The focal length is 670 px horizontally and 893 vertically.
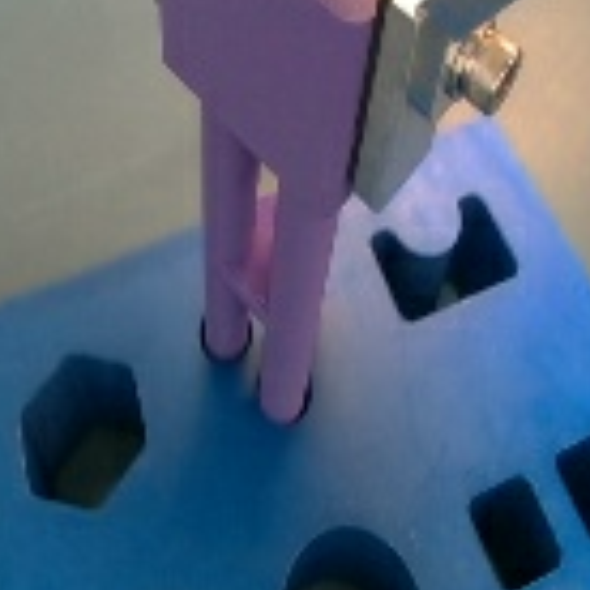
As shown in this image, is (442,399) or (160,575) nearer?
(160,575)

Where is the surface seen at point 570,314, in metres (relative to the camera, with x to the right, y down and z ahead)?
(0.099, 0.005, 0.250)

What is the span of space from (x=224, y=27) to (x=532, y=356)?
15.2 centimetres

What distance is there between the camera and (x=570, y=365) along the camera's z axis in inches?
9.52

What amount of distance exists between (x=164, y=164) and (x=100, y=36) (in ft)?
0.265

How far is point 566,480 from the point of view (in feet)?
0.813

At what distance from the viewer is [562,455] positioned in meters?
0.232

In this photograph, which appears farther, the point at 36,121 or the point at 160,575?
the point at 36,121

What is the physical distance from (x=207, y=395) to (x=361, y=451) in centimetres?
5.2

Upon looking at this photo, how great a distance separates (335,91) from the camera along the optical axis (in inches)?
5.23

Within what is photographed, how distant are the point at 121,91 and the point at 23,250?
0.085 metres

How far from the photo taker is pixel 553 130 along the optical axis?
35.2 cm

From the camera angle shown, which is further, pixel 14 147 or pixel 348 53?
pixel 14 147

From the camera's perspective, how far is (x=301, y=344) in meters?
0.191

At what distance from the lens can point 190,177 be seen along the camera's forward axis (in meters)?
0.325

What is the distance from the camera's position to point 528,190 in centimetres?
27.1

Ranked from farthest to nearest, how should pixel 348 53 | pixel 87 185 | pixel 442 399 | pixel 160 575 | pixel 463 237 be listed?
pixel 87 185
pixel 463 237
pixel 442 399
pixel 160 575
pixel 348 53

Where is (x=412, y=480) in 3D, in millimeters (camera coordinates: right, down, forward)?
(37, 44, 222)

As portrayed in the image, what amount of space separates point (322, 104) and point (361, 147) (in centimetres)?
1.1

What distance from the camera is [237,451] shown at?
222mm

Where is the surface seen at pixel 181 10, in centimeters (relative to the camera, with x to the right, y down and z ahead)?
(-2.5, -4.7, 14.4)

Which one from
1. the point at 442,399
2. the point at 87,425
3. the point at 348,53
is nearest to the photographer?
the point at 348,53

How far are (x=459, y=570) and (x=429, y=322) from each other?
0.064 metres
